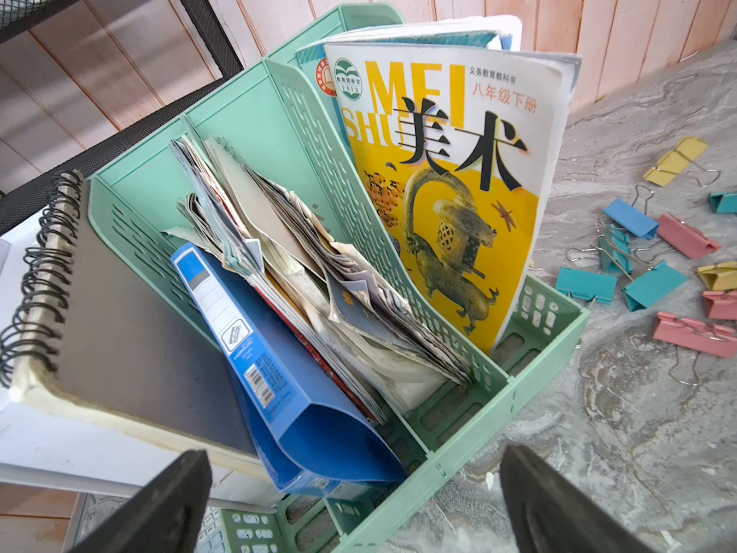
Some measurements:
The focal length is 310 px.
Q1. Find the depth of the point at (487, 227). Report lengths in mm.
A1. 250

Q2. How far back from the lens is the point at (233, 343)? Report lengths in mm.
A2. 150

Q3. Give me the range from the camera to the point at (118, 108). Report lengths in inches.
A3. 14.5

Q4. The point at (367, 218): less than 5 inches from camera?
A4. no

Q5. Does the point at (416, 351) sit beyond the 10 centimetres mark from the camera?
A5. yes

